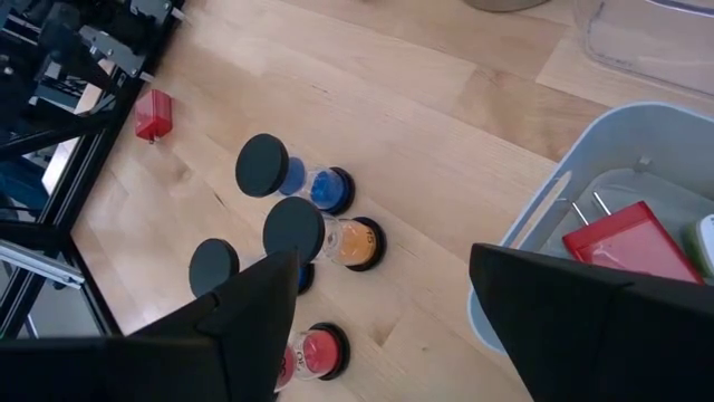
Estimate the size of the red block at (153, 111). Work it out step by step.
Actual size ≈ 6.9 cm
Endpoints: (153, 89), (153, 140)
Apparent size = 140 - 89 = 51 px
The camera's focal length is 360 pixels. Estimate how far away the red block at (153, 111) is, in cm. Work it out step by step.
Depth = focal length * actual size / apparent size = 360 * 6.9 / 51 = 48.7 cm
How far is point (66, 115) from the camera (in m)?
0.472
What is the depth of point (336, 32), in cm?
37.8
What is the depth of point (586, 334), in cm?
6.4
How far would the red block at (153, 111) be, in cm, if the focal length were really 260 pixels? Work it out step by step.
Depth = focal length * actual size / apparent size = 260 * 6.9 / 51 = 35.2 cm
